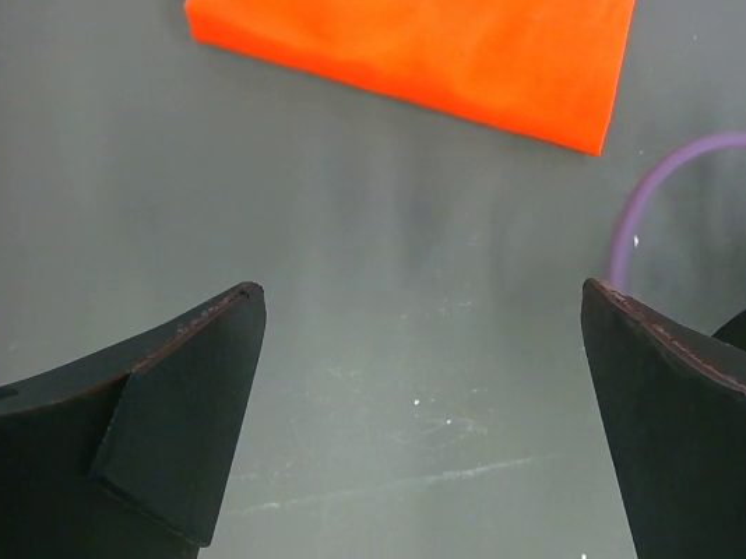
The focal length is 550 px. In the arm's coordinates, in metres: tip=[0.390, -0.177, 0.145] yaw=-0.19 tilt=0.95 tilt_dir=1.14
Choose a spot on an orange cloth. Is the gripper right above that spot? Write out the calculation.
Orange cloth: at (470, 3)
Spot straight below the gripper: (343, 274)
Gap right in the picture ≈ 0.051 m
Gap up in the picture ≈ 0.125 m
Picture right, in the arm's axes = (cos(yaw), sin(yaw)) = (cos(-0.19), sin(-0.19)) = (0.982, -0.189)
Picture up, in the arm's axes = (-sin(yaw), cos(yaw)) = (0.189, 0.982)
Move = gap right × picture right + gap up × picture up = 0.051 × (0.982, -0.189) + 0.125 × (0.189, 0.982) = (0.074, 0.113) m
Target = tip + move = (0.390, -0.177) + (0.074, 0.113) = (0.464, -0.064) m
Distance to move = √(0.074² + 0.113²) = 0.135 m
Lined up (within 0.02 m)? 0.135 ≥ 0.02, so no
